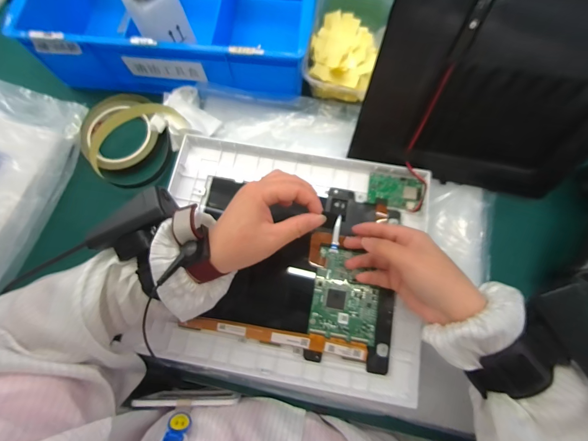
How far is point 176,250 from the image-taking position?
21.7 cm

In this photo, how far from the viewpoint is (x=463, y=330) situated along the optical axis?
0.205 metres

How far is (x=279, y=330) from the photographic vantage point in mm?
298

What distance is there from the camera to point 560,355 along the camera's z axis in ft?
0.661

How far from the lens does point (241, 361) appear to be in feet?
0.984

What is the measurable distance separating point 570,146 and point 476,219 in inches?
4.31

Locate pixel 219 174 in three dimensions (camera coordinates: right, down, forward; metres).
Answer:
(-0.093, -0.057, 0.349)

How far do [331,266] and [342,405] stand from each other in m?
0.142

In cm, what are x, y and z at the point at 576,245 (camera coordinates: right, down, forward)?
(31.7, 2.8, 31.2)

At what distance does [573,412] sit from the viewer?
19.2cm

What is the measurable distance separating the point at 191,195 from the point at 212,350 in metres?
0.180

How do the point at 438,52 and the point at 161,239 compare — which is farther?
the point at 438,52

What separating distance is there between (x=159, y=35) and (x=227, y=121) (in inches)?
4.62

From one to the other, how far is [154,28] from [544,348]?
1.564 ft

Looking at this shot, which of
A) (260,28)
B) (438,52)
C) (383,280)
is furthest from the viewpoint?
(260,28)

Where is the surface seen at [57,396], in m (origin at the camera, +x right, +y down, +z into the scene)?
(-0.179, 0.133, 0.211)

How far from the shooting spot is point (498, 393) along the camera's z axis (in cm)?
21.5

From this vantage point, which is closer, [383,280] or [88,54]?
[383,280]

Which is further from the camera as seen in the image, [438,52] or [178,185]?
[178,185]

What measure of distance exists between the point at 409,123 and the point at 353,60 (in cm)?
13.7

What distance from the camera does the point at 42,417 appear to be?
19.5 cm

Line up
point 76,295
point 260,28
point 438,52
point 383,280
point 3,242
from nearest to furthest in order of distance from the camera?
point 76,295
point 438,52
point 383,280
point 3,242
point 260,28

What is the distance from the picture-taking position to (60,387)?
217 millimetres
